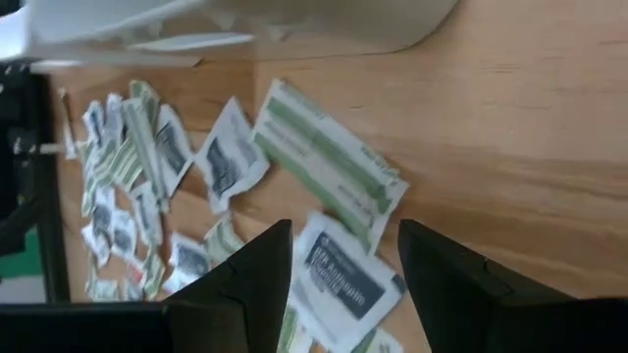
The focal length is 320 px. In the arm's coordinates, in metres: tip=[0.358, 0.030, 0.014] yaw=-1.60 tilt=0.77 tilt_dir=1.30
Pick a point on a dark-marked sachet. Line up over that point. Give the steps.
Dark-marked sachet: pixel (342, 279)
Where the gripper would land: (379, 217)
Gap right in the picture ≈ -0.015 m
Gap up in the picture ≈ -0.031 m
Picture right, in the arm's axes = (cos(yaw), sin(yaw)) = (cos(-1.60), sin(-1.60)) = (-0.029, -1.000)
Picture up, in the arm's axes = (-sin(yaw), cos(yaw)) = (1.000, -0.029)
Move = gap right · picture right + gap up · picture up = -0.015 · (-0.029, -1.000) + (-0.031) · (1.000, -0.029) = (-0.031, 0.016) m
New position = tip + move = (0.358, 0.030) + (-0.031, 0.016) = (0.327, 0.046) m
Length of the move = √((-0.031)² + 0.016²) = 0.035 m
Already lined up (within 0.02 m)? 0.035 ≥ 0.02, so no
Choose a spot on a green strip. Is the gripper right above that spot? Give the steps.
Green strip: pixel (329, 168)
Where the gripper would land: (379, 217)
Gap right in the picture ≈ -0.026 m
Gap up in the picture ≈ 0.016 m
Picture right, in the arm's axes = (cos(yaw), sin(yaw)) = (cos(-1.60), sin(-1.60)) = (-0.029, -1.000)
Picture up, in the arm's axes = (-sin(yaw), cos(yaw)) = (1.000, -0.029)
Move = gap right · picture right + gap up · picture up = -0.026 · (-0.029, -1.000) + 0.016 · (1.000, -0.029) = (0.017, 0.026) m
New position = tip + move = (0.358, 0.030) + (0.017, 0.026) = (0.375, 0.056) m
Length of the move = √(0.017² + 0.026²) = 0.031 m
Lined up (within 0.02 m)? 0.031 ≥ 0.02, so no
